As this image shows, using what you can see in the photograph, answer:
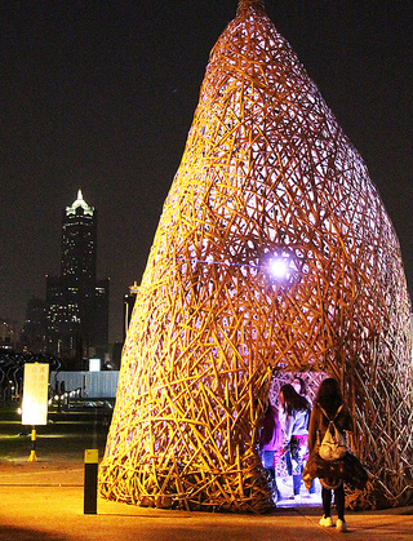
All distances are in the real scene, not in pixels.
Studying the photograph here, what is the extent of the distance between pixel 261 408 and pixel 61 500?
10.0ft

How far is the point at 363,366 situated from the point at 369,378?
0.16 metres

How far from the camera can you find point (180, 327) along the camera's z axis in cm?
935

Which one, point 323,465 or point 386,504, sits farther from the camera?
point 386,504

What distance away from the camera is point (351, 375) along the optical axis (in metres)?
9.09

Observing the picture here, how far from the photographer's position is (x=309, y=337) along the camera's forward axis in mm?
9049

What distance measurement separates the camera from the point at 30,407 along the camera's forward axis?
15802 mm

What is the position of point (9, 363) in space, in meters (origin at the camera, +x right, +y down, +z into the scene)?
(-8.52, 4.00, 35.71)

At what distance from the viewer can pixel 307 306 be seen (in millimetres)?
9159

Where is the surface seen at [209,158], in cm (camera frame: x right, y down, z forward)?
(4, -137, 987)

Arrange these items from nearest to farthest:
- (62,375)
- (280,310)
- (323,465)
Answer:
(323,465), (280,310), (62,375)

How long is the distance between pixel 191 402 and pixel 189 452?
1.86 feet

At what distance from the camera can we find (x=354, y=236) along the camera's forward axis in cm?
953

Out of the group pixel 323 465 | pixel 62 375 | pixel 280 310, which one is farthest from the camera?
pixel 62 375

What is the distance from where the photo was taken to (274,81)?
10.1 m

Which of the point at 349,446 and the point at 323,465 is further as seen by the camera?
the point at 349,446

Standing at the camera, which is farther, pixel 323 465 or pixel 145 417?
pixel 145 417

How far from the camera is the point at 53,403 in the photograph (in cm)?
4248

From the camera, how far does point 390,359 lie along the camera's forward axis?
9.53 meters

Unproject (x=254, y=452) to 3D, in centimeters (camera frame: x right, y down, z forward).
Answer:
(53, 197, 896)

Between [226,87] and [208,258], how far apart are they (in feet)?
7.72

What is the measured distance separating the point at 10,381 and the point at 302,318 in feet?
105

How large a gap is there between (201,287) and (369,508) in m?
3.06
